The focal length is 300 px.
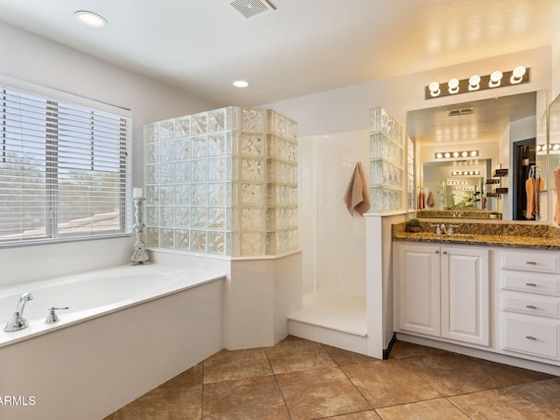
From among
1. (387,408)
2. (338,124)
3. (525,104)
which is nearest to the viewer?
(387,408)

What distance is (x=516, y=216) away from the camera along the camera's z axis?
2.57 meters

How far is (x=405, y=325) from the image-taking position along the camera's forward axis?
2.51m

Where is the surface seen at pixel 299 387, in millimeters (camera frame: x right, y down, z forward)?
(128, 1145, 1961)

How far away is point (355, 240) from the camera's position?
11.4ft

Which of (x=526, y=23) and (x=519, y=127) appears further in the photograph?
(x=519, y=127)

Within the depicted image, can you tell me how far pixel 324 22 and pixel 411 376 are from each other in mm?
2538

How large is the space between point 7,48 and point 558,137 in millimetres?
4039

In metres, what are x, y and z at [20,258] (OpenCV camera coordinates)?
(-1.92, 0.36, 2.23)

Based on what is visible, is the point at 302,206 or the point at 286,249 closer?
the point at 286,249

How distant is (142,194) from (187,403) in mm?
1954

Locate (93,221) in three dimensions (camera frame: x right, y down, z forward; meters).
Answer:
(-1.66, 0.10, 2.69)

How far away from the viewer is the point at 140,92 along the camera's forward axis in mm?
3037

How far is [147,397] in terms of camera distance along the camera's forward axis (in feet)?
6.07

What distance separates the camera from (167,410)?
5.68ft

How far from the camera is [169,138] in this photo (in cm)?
293

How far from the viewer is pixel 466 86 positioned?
2732 mm

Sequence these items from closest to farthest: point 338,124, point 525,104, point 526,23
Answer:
point 526,23
point 525,104
point 338,124

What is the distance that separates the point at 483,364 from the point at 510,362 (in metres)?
0.18

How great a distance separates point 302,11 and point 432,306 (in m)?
2.37

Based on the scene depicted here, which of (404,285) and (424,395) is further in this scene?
(404,285)

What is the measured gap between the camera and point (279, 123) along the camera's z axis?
2683 mm

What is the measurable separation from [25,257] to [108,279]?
0.59m
